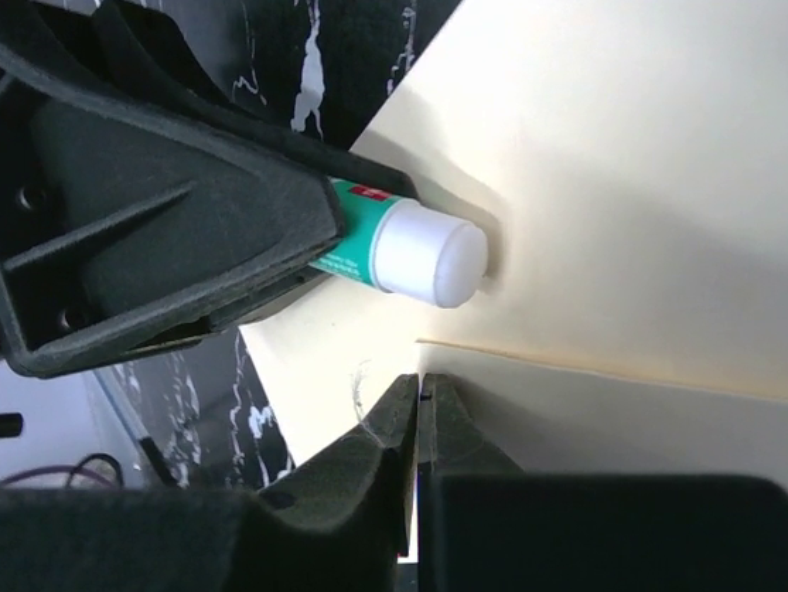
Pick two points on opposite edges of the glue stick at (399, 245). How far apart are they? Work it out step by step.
Physical span ~ 2.8 cm
Opposite edges: (346, 230), (484, 270)
Span in the image = sqrt((484 - 346)**2 + (270 - 230)**2) = 144 px
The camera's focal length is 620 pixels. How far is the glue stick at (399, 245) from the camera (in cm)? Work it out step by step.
Distance = focal length * physical span / span in the image = 620 * 2.8 / 144 = 12.1 cm
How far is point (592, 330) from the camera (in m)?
0.11
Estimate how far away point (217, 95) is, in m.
0.18
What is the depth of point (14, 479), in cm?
67.0
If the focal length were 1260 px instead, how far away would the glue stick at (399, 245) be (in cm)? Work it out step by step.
Distance = focal length * physical span / span in the image = 1260 * 2.8 / 144 = 24.5 cm
